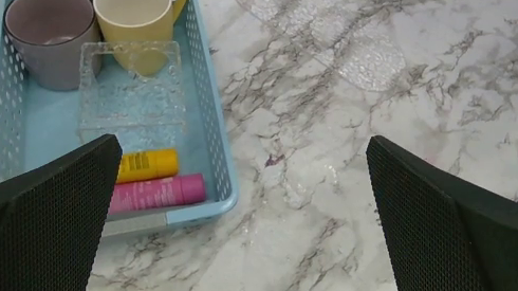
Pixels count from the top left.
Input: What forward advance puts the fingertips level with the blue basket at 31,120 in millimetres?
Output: 189
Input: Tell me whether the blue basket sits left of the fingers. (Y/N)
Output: Y
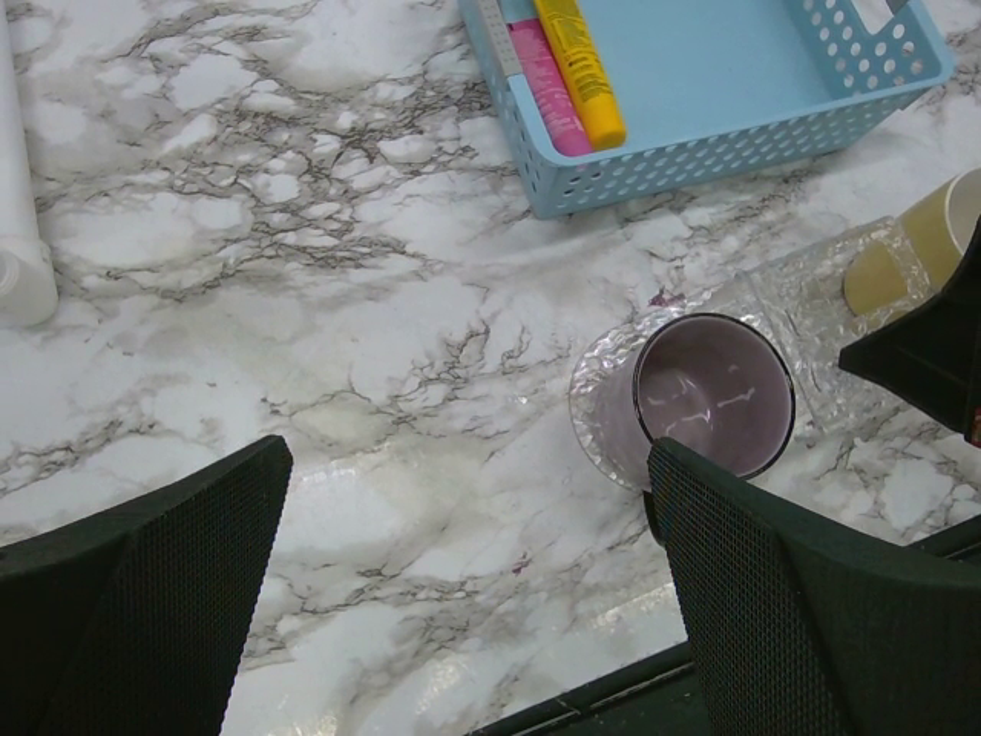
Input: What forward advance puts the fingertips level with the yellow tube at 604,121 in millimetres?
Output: 316
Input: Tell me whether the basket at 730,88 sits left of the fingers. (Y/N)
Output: N
